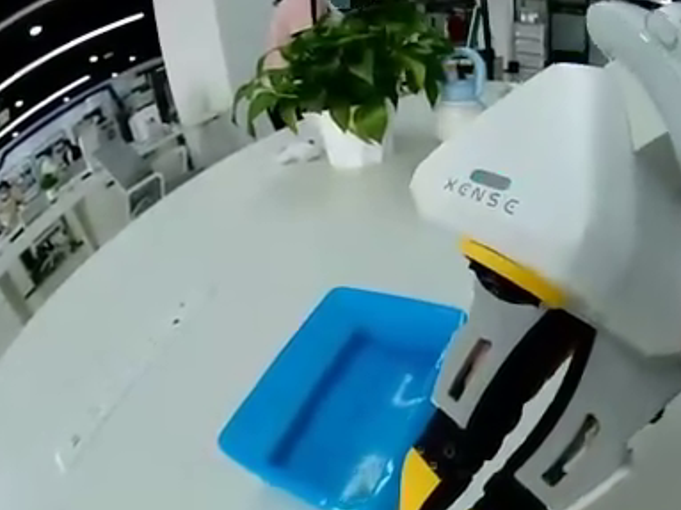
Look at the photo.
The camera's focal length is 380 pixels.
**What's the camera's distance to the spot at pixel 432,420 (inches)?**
Roughly 5.8 in

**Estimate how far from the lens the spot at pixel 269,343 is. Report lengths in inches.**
Roughly 15.0 in

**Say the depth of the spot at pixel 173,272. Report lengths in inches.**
Roughly 22.9 in

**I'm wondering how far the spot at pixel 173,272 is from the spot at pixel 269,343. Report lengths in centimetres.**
Roughly 29.4 cm

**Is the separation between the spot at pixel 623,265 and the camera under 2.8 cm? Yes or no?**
No

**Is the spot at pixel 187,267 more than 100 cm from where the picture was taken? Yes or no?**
No

